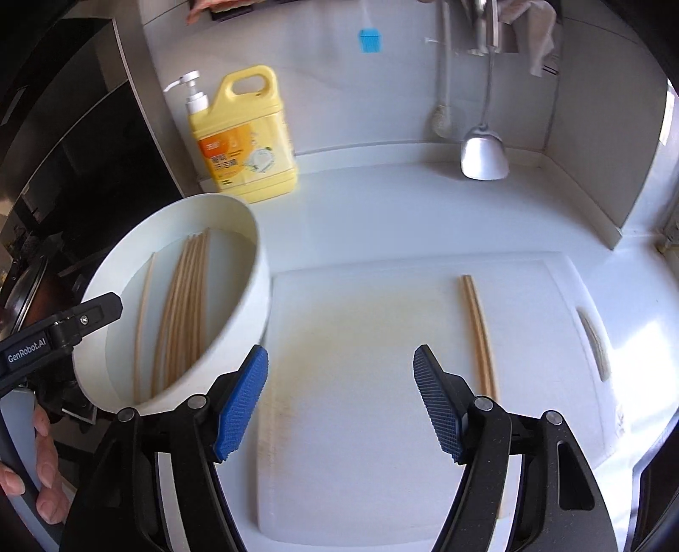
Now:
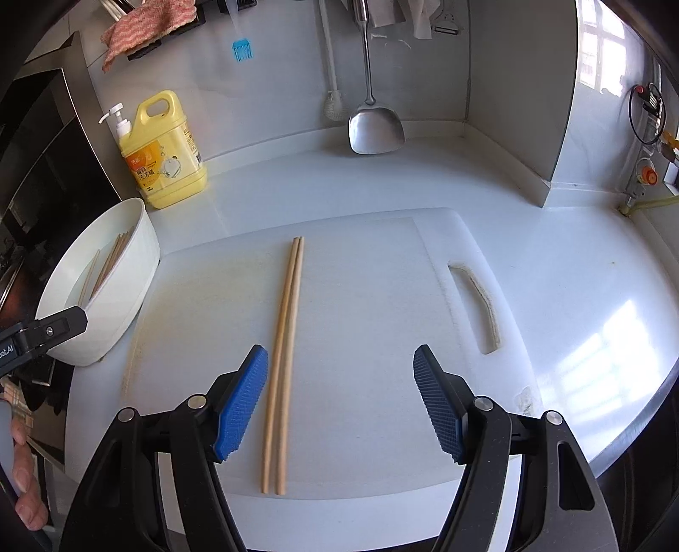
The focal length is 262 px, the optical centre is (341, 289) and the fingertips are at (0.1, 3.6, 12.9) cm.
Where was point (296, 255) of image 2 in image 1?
[474, 297]
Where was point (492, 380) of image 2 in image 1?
[606, 401]
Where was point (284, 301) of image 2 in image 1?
[479, 346]
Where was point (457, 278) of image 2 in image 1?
[581, 321]
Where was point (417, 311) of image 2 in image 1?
[567, 351]
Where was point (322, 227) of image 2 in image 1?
[475, 265]
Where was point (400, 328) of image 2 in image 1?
[560, 366]
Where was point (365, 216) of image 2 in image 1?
[509, 256]
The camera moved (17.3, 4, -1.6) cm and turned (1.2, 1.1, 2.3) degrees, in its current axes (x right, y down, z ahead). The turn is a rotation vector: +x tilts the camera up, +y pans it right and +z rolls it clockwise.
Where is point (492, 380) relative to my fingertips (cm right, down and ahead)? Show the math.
Match in image 1: (606, 401)
Lens distortion: too large to triangulate
Estimated depth ≈ 16.8 cm
Right of the camera ≈ 11.6 cm
Down from the camera ≈ 7.0 cm
Offset = (right, down, depth) - fingertips = (11.6, 7.0, 16.8) - (0.1, 3.6, 12.9) = (11.5, 3.4, 3.9) cm
Between the fingers? no
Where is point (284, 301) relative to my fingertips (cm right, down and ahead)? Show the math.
Match in image 1: (479, 346)
Lens distortion: too large to triangulate
Estimated depth ≈ 22.6 cm
Right of the camera = (x - centre x) × depth / focal length = (284 - 341) × 22.6 / 262 = -4.9 cm
Down from the camera = (y - centre y) × depth / focal length = (301 - 289) × 22.6 / 262 = 1.0 cm
Offset = (right, down, depth) - fingertips = (-4.9, 1.0, 22.6) - (0.1, 3.6, 12.9) = (-5.0, -2.6, 9.7) cm
Between the fingers? no
